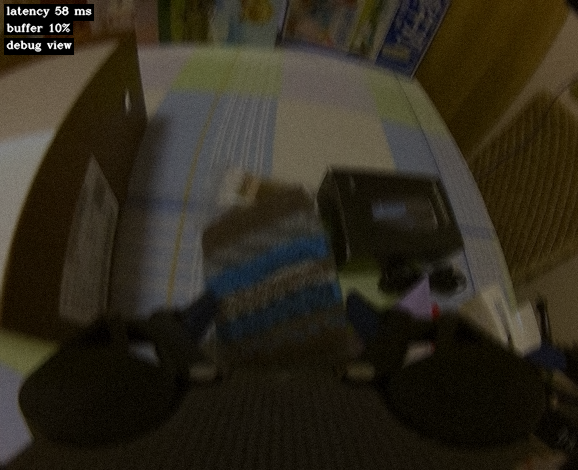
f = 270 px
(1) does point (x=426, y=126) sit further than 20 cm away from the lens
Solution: yes
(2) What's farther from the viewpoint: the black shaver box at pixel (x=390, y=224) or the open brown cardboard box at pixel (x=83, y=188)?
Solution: the black shaver box
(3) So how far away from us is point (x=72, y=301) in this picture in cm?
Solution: roughly 11 cm
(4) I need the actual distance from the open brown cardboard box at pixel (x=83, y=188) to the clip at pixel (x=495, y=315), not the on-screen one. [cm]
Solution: roughly 26 cm
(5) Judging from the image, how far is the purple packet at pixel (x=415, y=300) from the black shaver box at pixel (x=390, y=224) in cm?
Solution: roughly 6 cm
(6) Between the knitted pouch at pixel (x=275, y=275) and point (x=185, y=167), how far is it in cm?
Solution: roughly 15 cm
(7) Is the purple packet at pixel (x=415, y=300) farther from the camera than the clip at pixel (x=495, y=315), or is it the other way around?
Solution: the purple packet
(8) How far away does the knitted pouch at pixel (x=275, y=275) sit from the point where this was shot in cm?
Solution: roughly 16 cm
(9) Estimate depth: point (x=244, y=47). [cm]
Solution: roughly 37 cm
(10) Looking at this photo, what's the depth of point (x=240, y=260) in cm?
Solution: roughly 17 cm
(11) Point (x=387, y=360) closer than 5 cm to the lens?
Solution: no
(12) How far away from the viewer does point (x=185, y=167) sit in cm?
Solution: roughly 24 cm
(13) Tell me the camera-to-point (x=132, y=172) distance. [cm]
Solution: roughly 23 cm
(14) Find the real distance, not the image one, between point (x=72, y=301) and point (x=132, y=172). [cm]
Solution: roughly 15 cm
